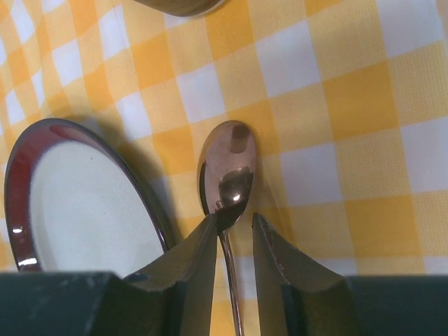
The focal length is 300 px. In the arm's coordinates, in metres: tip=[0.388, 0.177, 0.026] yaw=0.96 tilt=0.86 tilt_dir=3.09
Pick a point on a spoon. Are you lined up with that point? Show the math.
Spoon: at (227, 167)
Where the gripper would land if lowered straight down: (234, 221)
Gap right in the picture ≈ -0.002 m
Gap up in the picture ≈ 0.027 m
Picture right, in the arm's axes = (cos(yaw), sin(yaw)) = (cos(0.96), sin(0.96)) = (0.574, 0.819)
Picture up, in the arm's axes = (-sin(yaw), cos(yaw)) = (-0.819, 0.574)
Move = gap right × picture right + gap up × picture up = -0.002 × (0.574, 0.819) + 0.027 × (-0.819, 0.574) = (-0.023, 0.014) m
New position = tip + move = (0.388, 0.177) + (-0.023, 0.014) = (0.365, 0.191) m
Distance to move = √((-0.023)² + 0.014²) = 0.027 m
Lined up (within 0.02 m)? 0.027 ≥ 0.02, so no
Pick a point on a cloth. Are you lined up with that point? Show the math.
Cloth: at (355, 91)
Where the gripper would land if lowered straight down: (234, 221)
Gap right in the picture ≈ 0.052 m
Gap up in the picture ≈ 0.060 m
Picture right, in the arm's axes = (cos(yaw), sin(yaw)) = (cos(0.96), sin(0.96)) = (0.574, 0.819)
Picture up, in the arm's axes = (-sin(yaw), cos(yaw)) = (-0.819, 0.574)
Move = gap right × picture right + gap up × picture up = 0.052 × (0.574, 0.819) + 0.060 × (-0.819, 0.574) = (-0.019, 0.077) m
New position = tip + move = (0.388, 0.177) + (-0.019, 0.077) = (0.369, 0.254) m
Distance to move = √((-0.019)² + 0.077²) = 0.079 m
Lined up (within 0.02 m)? 0.079 ≥ 0.02, so no
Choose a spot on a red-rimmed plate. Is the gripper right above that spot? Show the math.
Red-rimmed plate: at (82, 214)
Where the gripper would land if lowered straight down: (234, 221)
Gap right in the picture ≈ -0.134 m
Gap up in the picture ≈ -0.017 m (as if seen from straight overhead; perspective puts the point's pixel above the landing spot)
Picture right, in the arm's axes = (cos(yaw), sin(yaw)) = (cos(0.96), sin(0.96)) = (0.574, 0.819)
Picture up, in the arm's axes = (-sin(yaw), cos(yaw)) = (-0.819, 0.574)
Move = gap right × picture right + gap up × picture up = -0.134 × (0.574, 0.819) + (-0.017) × (-0.819, 0.574) = (-0.063, -0.120) m
New position = tip + move = (0.388, 0.177) + (-0.063, -0.120) = (0.325, 0.057) m
Distance to move = √((-0.063)² + (-0.120)²) = 0.136 m
Lined up (within 0.02 m)? 0.136 ≥ 0.02, so no
